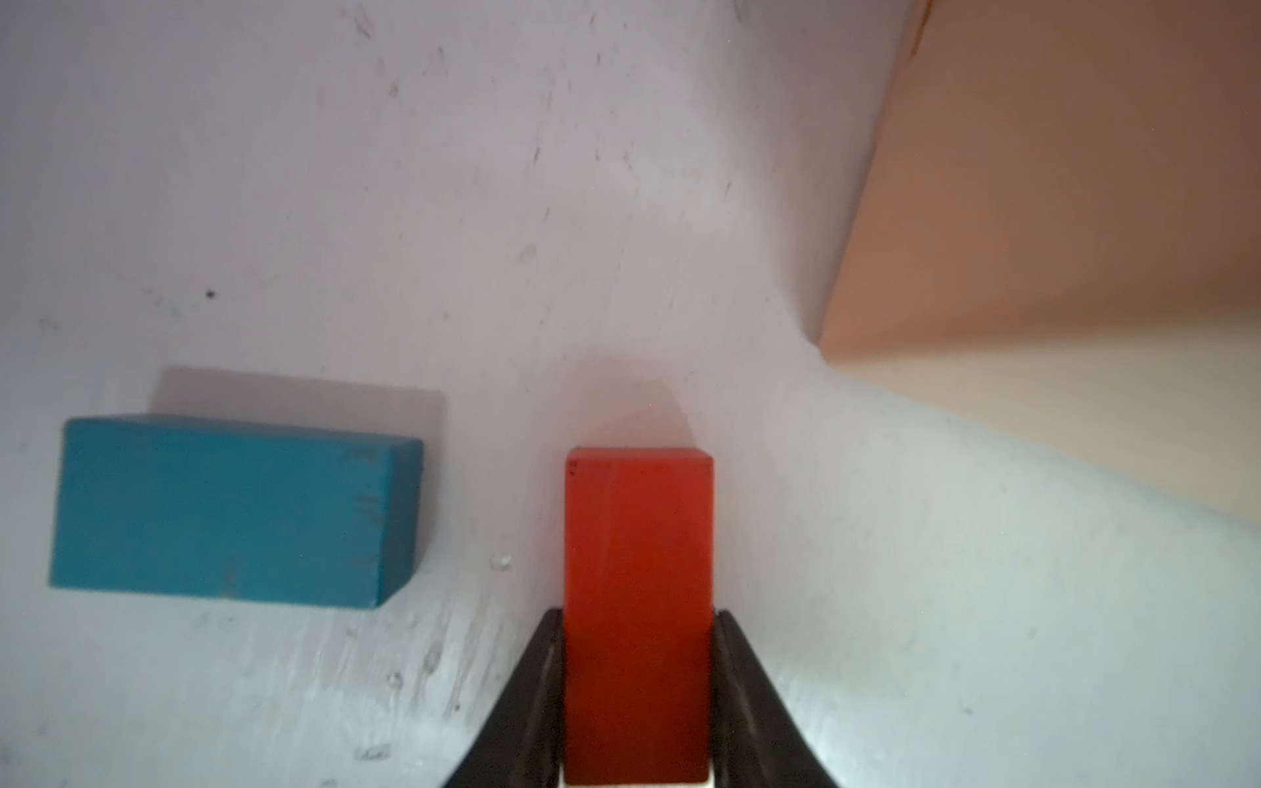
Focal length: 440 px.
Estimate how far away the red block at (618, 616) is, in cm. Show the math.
Real span ≈ 2.8 cm
Edges: (564, 616), (712, 617)
Apparent span = sqrt((712 - 564)^2 + (617 - 616)^2) = 148 px
Depth = focal length * real span / apparent span = 440 * 2.8 / 148 = 8.3 cm
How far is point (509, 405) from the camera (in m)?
0.10
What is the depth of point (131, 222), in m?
0.09
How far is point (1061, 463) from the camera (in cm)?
10.3
